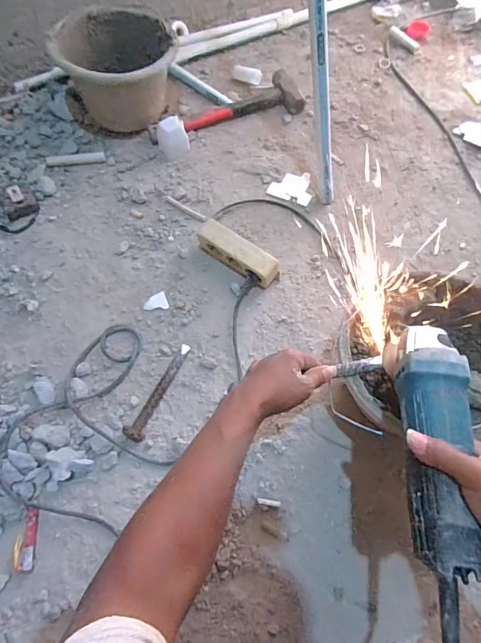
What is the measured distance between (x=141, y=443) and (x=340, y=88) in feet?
3.119

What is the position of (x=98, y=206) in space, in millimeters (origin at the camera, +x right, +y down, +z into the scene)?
(-298, -242, 831)

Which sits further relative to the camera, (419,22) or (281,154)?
(419,22)

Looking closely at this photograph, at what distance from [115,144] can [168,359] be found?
21.41 inches

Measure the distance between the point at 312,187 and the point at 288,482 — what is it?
582 mm

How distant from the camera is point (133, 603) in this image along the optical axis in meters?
0.265

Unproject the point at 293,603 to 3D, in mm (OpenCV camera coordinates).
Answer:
(71, 374, 528)

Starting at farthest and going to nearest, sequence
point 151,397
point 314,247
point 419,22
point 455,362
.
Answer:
point 419,22 > point 314,247 > point 151,397 > point 455,362

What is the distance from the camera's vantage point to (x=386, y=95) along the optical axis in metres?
0.977

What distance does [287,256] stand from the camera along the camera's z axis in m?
0.771

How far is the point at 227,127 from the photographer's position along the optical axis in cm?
93.9

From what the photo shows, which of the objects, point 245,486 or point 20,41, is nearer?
point 245,486

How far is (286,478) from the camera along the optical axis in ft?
1.953

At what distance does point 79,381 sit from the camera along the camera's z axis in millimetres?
647

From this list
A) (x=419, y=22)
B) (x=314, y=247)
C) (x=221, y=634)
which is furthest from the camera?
(x=419, y=22)

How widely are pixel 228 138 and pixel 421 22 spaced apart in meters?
0.669

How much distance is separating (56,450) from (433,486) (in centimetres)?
51.4

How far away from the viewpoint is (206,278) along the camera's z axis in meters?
0.745

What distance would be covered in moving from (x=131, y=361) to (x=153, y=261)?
0.655 ft

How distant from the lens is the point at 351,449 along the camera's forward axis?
612 mm

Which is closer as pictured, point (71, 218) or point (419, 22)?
point (71, 218)

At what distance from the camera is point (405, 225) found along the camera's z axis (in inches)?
31.96

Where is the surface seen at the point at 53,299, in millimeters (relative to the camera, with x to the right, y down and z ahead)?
(-346, -42, 732)
